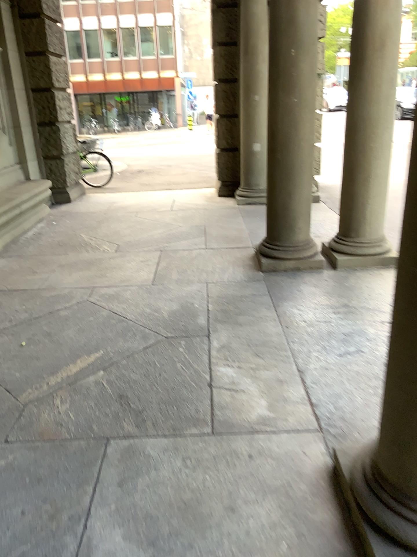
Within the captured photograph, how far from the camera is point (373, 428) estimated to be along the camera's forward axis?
2.12m

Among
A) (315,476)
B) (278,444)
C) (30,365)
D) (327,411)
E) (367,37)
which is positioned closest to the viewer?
(315,476)

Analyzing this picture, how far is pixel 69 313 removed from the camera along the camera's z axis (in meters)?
3.51

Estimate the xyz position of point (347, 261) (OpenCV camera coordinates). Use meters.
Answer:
(1.29, -0.10, 4.27)

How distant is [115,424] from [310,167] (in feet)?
9.14

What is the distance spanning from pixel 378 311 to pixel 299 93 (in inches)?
72.6

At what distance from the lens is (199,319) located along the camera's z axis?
3.34m

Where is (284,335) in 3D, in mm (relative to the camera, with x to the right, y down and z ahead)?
(511, 416, 3076)

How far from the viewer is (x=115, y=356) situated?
9.47 ft

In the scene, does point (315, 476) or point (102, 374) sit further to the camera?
point (102, 374)

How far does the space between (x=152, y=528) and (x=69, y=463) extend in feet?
1.71

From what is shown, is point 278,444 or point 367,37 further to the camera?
point 367,37

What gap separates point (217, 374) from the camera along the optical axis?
2.66 meters

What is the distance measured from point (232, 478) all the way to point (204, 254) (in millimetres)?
2960

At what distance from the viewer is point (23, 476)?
197 cm

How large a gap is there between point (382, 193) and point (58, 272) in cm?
304

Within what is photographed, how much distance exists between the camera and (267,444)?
2.11m

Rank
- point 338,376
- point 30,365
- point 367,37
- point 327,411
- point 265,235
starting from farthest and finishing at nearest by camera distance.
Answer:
point 265,235
point 367,37
point 30,365
point 338,376
point 327,411

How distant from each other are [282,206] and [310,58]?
3.96ft

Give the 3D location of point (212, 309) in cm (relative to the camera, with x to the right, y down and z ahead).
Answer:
(4, 28, 351)

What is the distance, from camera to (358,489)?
5.35 feet

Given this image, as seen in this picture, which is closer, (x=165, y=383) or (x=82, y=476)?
(x=82, y=476)

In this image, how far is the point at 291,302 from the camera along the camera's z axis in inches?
140
